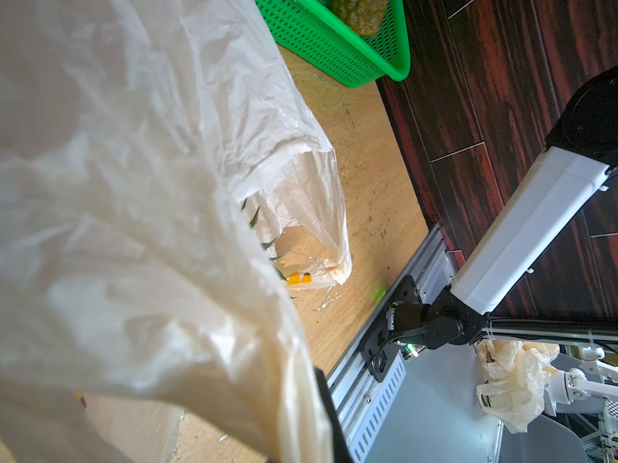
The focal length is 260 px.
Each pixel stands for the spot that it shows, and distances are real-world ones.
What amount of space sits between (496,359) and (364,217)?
526mm

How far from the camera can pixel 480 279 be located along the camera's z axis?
0.333 metres

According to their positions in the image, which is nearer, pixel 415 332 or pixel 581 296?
pixel 415 332

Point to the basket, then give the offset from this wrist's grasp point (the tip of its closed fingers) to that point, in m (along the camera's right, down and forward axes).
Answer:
(326, 44), offset (0.026, -0.296, 0.270)

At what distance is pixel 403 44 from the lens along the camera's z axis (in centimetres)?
46.0

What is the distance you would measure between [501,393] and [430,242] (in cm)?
38.3

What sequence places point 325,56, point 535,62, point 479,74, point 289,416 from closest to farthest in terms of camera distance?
point 289,416
point 325,56
point 535,62
point 479,74

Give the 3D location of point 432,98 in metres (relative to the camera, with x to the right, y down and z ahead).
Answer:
(0.261, -0.263, 0.557)

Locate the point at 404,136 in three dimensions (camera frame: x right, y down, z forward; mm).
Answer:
(226, -211, 619)

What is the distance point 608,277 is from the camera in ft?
1.648

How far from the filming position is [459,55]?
0.504 m

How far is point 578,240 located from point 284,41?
626 millimetres

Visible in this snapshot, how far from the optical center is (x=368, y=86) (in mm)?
541

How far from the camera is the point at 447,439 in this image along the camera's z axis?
0.520m

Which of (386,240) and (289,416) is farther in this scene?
(386,240)

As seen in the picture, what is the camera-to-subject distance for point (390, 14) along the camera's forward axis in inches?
18.81

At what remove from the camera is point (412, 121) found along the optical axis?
597mm

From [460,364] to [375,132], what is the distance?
54.2cm
